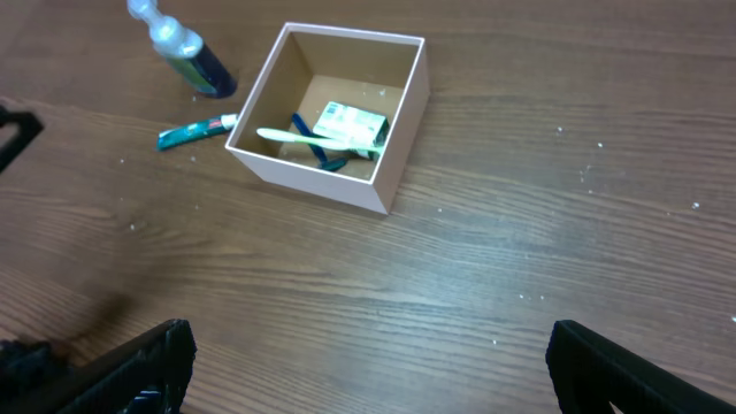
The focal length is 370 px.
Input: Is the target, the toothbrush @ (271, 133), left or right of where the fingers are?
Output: left
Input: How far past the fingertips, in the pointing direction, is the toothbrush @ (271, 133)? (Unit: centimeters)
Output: 39.4 centimeters
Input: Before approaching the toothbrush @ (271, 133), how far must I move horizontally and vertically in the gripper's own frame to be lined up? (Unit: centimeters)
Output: left 12.0 centimeters, down 4.2 centimeters
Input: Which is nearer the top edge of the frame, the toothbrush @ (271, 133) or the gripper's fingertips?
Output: the toothbrush @ (271, 133)
